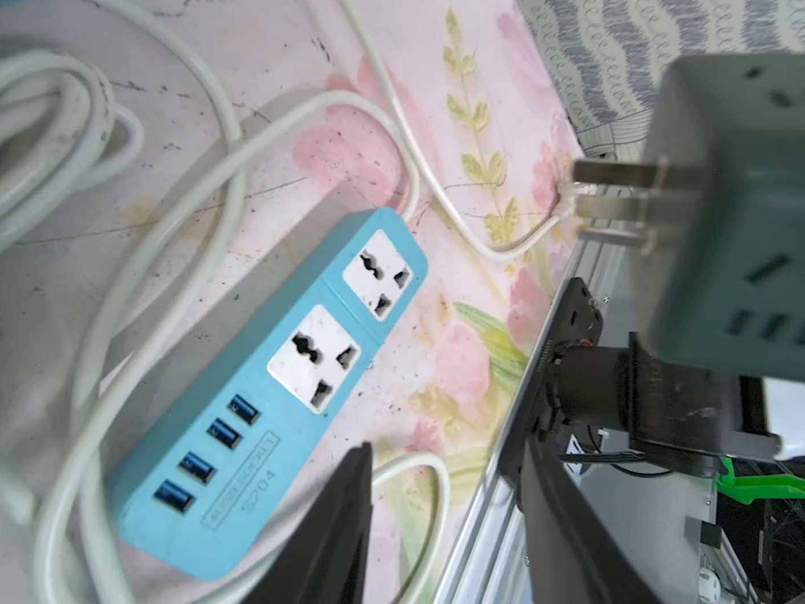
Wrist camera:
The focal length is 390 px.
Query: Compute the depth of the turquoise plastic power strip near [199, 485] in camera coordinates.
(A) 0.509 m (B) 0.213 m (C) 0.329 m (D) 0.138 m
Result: D
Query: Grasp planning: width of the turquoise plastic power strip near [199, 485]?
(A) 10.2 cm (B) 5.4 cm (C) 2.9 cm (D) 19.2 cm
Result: B
